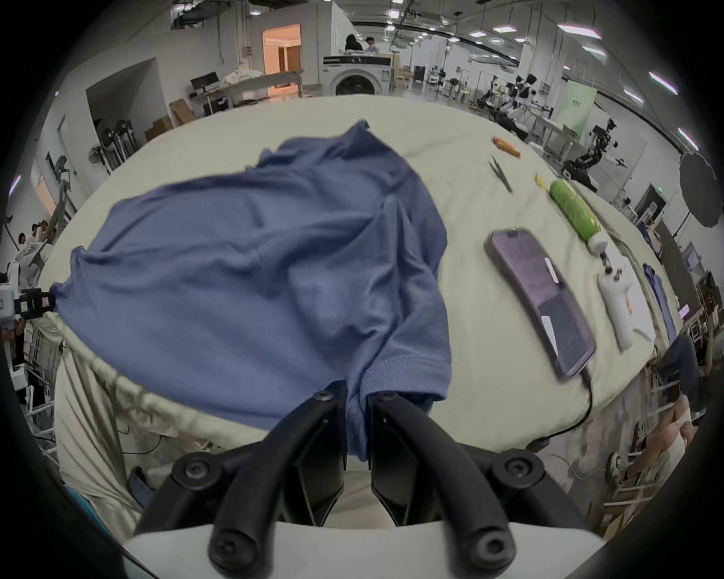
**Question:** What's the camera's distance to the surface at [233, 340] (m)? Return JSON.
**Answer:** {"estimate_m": 0.184}

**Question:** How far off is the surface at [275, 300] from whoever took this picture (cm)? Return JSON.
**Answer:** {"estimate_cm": 20.6}

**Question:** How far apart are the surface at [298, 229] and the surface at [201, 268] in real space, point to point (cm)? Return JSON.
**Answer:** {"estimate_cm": 12.9}

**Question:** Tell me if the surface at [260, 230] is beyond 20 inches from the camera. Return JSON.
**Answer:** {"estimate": false}

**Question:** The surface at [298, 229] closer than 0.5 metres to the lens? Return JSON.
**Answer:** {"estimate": true}

